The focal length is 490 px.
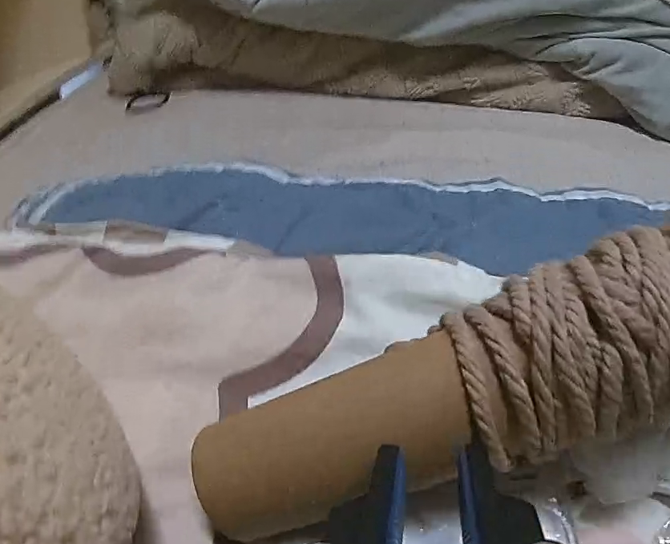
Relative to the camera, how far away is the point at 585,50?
394mm

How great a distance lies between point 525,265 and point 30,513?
0.222 metres

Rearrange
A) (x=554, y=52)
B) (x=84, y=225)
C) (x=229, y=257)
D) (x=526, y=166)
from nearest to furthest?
1. (x=229, y=257)
2. (x=84, y=225)
3. (x=526, y=166)
4. (x=554, y=52)

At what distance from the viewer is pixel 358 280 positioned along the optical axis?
201 millimetres

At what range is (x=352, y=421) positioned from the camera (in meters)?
0.127

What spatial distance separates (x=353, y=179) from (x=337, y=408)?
0.211 metres

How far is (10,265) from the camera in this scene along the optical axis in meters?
0.232

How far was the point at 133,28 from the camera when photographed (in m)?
0.475

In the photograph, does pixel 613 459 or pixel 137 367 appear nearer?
pixel 613 459

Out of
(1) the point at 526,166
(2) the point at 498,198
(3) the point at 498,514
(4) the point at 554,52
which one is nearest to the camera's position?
(3) the point at 498,514

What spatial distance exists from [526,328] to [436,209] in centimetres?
17.4

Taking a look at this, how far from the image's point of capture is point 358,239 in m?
0.252

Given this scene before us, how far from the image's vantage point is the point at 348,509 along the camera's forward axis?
0.296ft

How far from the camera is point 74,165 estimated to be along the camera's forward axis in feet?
1.240

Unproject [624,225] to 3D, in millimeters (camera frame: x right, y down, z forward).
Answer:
(170, -32, 257)

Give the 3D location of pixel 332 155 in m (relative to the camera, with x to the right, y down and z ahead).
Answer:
(-0.004, -0.087, 0.363)

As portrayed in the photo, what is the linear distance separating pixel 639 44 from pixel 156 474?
20.08 inches

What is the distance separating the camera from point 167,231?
0.248 meters

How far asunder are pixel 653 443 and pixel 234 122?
40.5 centimetres

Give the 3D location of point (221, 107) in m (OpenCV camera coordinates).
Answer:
(-0.116, -0.163, 0.464)

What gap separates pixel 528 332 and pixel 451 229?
0.503ft

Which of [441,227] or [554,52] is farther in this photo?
[554,52]

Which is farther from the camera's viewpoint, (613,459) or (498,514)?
(613,459)
